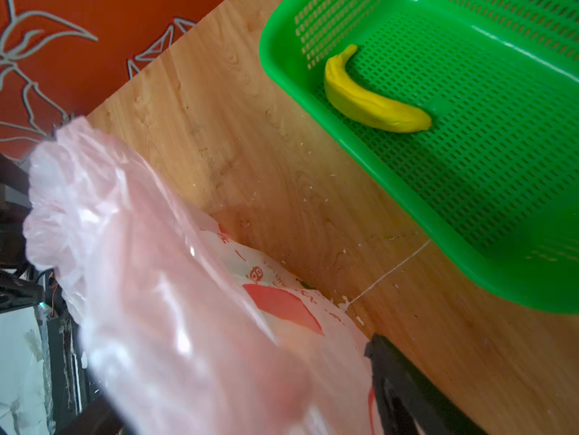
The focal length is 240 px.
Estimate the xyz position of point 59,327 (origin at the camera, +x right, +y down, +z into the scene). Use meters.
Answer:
(-0.388, 0.174, 0.383)

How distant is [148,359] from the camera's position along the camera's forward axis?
0.255 feet

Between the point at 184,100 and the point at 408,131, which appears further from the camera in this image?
the point at 184,100

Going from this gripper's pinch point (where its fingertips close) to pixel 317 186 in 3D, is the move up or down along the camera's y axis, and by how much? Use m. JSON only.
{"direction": "up", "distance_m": 0.087}

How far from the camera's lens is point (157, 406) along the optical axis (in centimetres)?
7.1

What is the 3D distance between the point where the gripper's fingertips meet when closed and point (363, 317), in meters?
0.208

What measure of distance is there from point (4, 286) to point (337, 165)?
1.039 ft

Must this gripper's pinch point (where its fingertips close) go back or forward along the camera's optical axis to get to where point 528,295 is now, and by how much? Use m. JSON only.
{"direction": "forward", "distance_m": 0.074}

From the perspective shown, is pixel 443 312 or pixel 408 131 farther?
pixel 408 131

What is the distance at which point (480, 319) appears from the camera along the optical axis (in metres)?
0.251

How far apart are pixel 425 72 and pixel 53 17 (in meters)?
0.616

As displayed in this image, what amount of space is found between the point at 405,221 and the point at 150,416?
28.1 centimetres

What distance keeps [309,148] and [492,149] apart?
199 millimetres

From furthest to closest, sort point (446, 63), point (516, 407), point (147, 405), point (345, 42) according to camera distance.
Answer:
1. point (345, 42)
2. point (446, 63)
3. point (516, 407)
4. point (147, 405)

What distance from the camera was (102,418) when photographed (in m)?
0.058

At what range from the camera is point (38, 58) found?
1.376 ft

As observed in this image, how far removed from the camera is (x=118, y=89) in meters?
0.532

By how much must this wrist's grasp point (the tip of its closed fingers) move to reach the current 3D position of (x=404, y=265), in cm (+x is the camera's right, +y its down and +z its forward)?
(13.2, 0.0, 18.3)

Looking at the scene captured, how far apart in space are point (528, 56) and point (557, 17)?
0.034 m

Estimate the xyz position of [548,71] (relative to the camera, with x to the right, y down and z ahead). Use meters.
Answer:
(0.271, -0.145, 0.277)

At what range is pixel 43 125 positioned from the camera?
512 millimetres

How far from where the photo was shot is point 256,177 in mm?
353

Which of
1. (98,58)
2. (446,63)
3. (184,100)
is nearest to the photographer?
(446,63)

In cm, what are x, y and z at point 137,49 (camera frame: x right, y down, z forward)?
(-33.0, -34.2, 49.2)

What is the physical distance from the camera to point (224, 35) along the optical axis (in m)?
0.439

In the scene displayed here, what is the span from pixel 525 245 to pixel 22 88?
828 mm

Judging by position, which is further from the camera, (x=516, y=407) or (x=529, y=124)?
(x=529, y=124)
